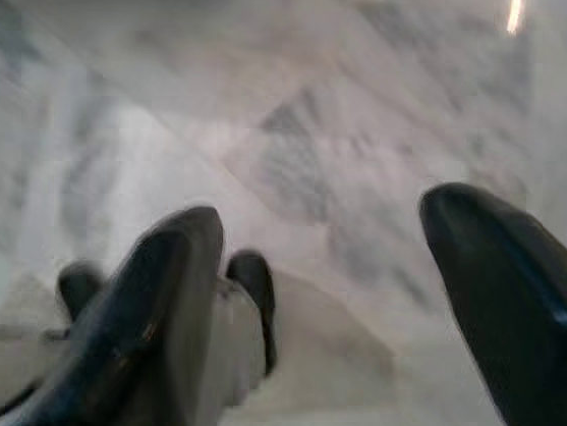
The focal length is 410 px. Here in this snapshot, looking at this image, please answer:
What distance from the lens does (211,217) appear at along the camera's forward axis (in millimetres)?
91

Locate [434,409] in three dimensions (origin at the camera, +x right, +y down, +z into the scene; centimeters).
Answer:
(23.1, 30.1, 63.1)

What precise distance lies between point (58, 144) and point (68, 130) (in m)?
0.026

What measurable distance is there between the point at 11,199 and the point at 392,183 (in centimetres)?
60.4

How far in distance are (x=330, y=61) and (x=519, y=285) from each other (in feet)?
2.083

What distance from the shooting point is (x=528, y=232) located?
0.229 ft

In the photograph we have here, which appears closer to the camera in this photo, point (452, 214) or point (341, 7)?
point (452, 214)

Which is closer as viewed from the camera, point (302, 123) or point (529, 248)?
point (529, 248)

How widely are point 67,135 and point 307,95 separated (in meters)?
0.388

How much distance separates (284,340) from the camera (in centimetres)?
63.9

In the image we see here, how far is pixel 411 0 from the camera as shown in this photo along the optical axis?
0.648m

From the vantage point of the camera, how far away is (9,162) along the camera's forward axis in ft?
2.115

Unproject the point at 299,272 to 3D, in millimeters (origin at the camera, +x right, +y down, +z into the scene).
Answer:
(25, 93, 640)

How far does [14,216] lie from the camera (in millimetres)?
643

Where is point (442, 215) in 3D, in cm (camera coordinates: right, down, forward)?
(3.5, 0.1, 9.0)

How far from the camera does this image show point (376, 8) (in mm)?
648

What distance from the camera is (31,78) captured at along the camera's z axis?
655 millimetres

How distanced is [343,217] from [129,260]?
22.91 inches

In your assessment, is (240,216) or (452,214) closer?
(452,214)

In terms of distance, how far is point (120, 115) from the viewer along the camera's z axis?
25.47 inches

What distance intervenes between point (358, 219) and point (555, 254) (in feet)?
1.906
